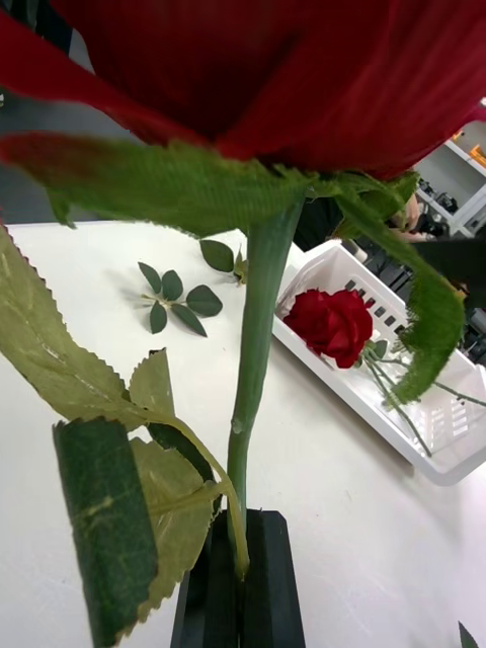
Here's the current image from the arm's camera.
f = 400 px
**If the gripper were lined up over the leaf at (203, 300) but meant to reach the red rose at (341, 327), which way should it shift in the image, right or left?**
right

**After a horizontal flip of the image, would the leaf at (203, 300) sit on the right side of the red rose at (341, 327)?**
yes

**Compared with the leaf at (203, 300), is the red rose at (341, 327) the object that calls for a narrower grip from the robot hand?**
no

